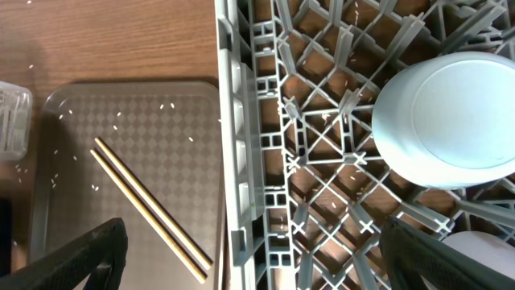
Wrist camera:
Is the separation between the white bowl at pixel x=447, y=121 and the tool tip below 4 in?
No.
